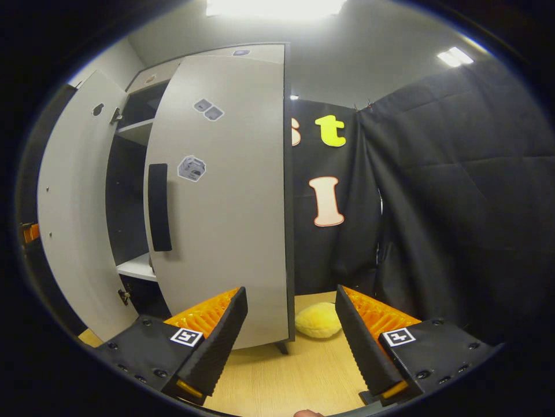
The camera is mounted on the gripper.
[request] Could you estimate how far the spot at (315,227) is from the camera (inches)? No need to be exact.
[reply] Approximately 42 in
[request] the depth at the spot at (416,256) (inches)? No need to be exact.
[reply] Approximately 26 in
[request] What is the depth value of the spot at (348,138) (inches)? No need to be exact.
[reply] Approximately 45 in
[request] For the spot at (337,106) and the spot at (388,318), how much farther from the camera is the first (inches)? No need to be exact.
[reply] Approximately 43 in
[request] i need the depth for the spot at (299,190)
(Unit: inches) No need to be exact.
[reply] Approximately 43 in
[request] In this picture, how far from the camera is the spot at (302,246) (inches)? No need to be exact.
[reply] Approximately 42 in
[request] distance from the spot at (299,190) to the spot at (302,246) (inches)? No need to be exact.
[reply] Approximately 15 in
